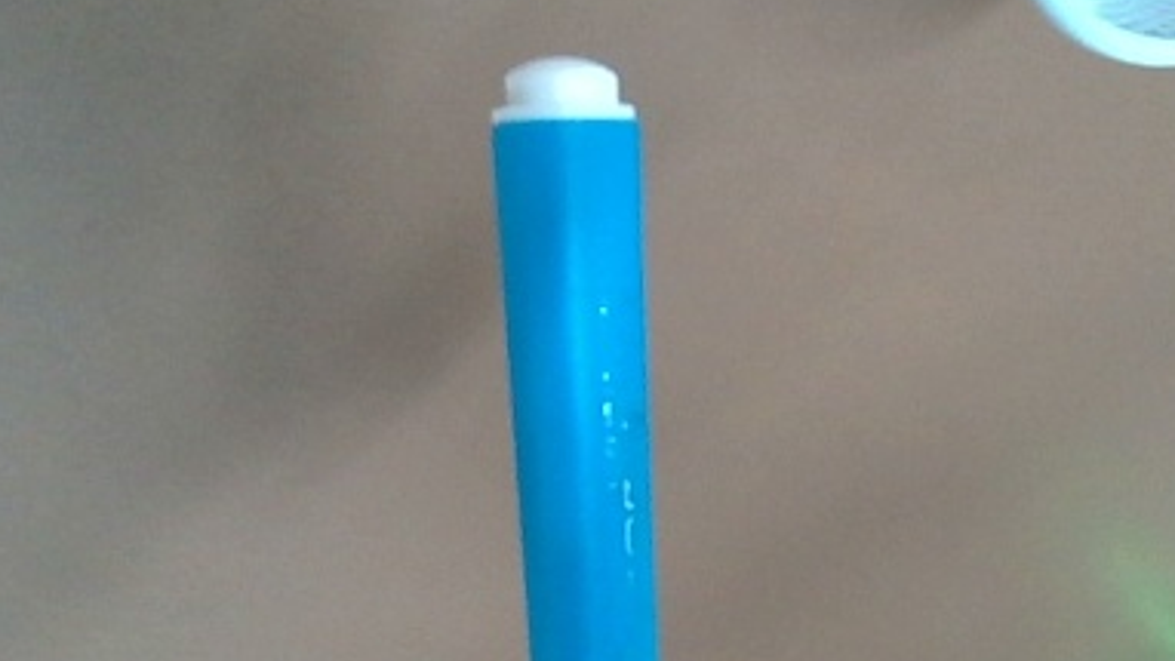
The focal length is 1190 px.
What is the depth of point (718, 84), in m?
0.312
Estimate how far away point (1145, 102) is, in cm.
34.6
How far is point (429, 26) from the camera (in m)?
0.285
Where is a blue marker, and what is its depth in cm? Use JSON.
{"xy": [564, 130], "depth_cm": 11.9}
